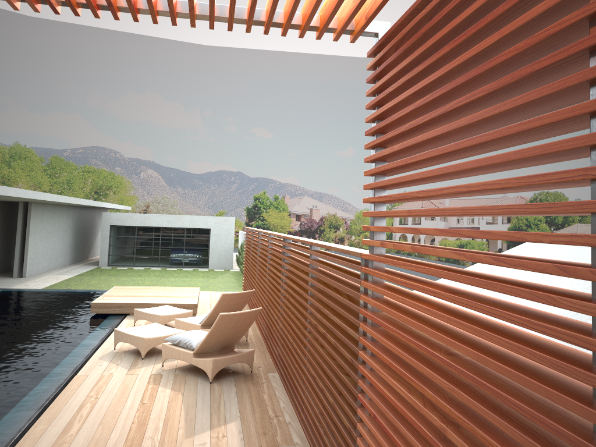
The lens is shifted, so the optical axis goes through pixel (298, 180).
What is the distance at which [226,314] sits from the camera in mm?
6055

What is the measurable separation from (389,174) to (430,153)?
2.69ft

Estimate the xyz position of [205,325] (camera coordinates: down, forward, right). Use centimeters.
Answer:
(224, 795, -143)

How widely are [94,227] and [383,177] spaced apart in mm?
31466

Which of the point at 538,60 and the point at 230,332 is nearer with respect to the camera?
the point at 538,60

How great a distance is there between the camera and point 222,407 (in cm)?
527

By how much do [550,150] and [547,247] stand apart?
569 inches

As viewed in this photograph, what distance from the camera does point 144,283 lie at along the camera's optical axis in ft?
65.0

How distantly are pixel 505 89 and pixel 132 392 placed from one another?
17.4ft

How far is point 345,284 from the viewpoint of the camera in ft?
12.2

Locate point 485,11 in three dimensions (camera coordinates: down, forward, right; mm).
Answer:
(-640, 1954, 713)

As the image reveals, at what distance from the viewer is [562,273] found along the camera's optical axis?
4.56 feet

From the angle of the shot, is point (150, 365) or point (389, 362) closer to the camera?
point (389, 362)

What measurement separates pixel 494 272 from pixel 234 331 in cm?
969

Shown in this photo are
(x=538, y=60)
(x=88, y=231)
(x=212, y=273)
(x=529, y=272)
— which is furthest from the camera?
(x=88, y=231)

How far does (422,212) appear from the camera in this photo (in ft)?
7.64

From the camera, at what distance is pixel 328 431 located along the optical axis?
3.84 meters

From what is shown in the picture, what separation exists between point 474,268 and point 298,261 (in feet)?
34.9

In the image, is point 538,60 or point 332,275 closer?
point 538,60

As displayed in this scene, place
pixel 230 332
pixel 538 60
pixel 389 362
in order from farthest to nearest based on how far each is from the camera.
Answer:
pixel 230 332
pixel 389 362
pixel 538 60

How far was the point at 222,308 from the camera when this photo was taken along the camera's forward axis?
310 inches

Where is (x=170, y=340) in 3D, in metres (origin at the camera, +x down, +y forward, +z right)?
(2.05, 6.60, -1.63)

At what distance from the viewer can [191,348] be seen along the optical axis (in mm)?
6393
